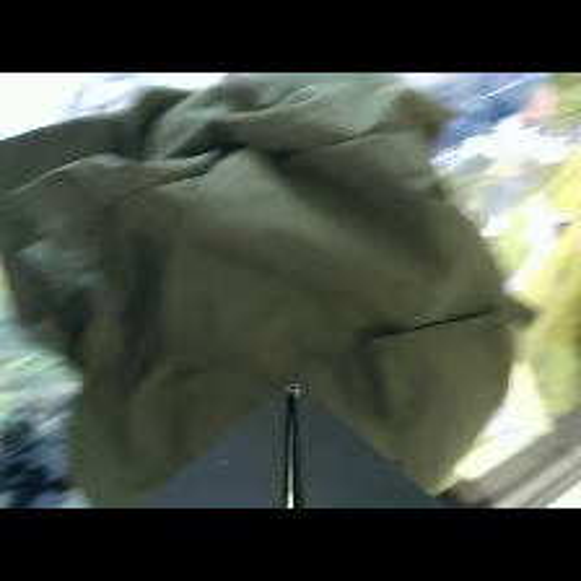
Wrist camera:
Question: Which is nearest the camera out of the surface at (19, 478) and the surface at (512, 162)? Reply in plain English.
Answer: Between the surface at (512, 162) and the surface at (19, 478), the nearer to the camera turns out to be the surface at (19, 478).

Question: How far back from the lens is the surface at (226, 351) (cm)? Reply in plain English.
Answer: Relative to the camera, the surface at (226, 351) sits at a depth of 39.5 cm.

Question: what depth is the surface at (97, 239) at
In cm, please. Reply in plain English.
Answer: Along the camera's viewing axis, the surface at (97, 239) is 40.9 cm out.

